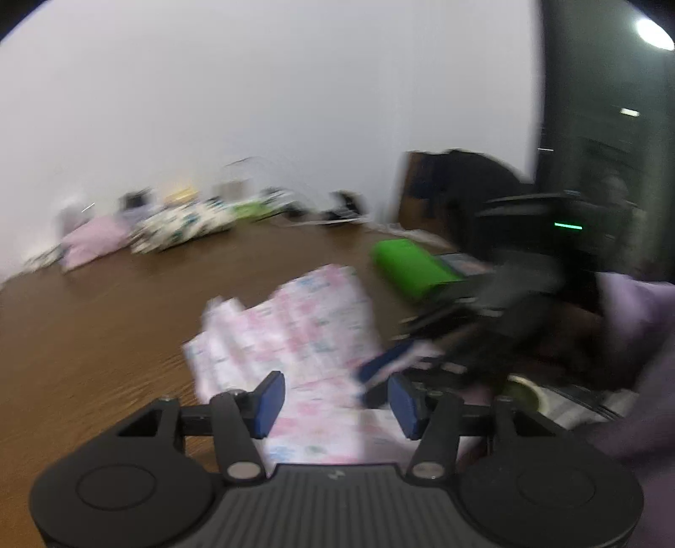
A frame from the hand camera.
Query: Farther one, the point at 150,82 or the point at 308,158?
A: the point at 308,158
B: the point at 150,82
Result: A: the point at 308,158
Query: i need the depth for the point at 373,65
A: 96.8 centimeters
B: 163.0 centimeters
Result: A: 96.8 centimeters
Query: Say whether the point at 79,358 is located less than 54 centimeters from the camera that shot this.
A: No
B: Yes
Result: B: Yes
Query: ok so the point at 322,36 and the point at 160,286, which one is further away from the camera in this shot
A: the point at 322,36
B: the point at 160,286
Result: A: the point at 322,36
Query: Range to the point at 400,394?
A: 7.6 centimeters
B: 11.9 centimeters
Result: B: 11.9 centimeters
